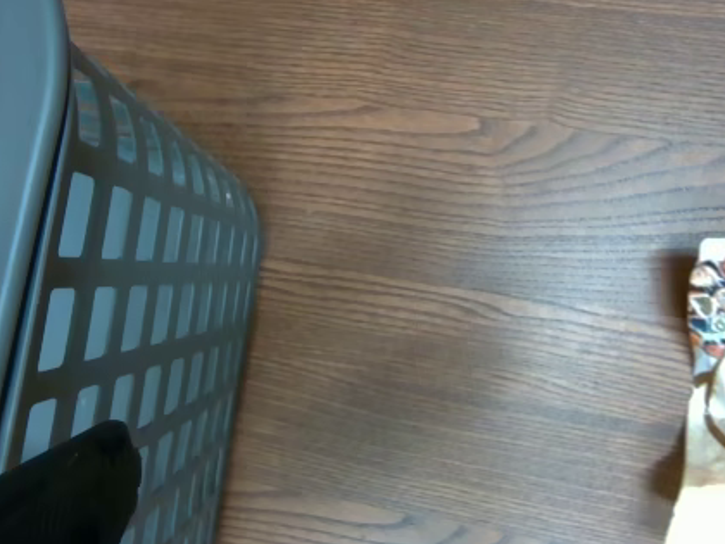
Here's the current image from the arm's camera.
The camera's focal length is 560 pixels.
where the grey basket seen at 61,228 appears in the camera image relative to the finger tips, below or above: above
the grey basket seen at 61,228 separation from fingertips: 0.13m
